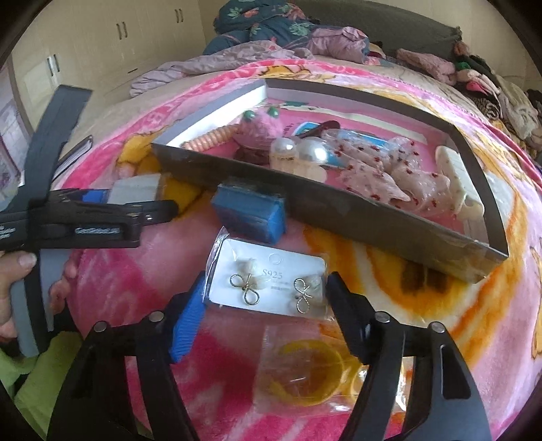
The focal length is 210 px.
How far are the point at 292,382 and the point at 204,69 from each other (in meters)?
1.048

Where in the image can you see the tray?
(339, 217)

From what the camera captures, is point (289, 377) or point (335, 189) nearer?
point (289, 377)

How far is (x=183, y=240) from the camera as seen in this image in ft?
0.477

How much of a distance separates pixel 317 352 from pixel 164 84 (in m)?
1.076

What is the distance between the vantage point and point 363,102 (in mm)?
238

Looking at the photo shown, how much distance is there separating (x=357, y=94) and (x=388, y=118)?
5.5cm

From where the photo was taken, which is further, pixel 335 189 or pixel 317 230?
pixel 317 230

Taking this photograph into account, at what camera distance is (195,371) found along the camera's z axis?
0.092 m

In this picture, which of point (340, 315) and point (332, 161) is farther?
point (332, 161)

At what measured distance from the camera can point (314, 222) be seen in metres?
0.135

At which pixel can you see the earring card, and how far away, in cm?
(268, 276), 10.9 cm

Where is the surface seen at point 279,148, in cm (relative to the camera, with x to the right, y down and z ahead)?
(0.8, -5.5, 14.6)

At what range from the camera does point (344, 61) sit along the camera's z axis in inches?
30.71

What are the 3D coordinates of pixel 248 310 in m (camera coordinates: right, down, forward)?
(-0.011, 0.047, 0.105)

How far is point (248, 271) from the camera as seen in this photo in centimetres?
11.0

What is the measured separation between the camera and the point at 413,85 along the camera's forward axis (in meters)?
0.458

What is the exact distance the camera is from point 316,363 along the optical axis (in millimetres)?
81

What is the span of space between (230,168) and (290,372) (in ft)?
0.404
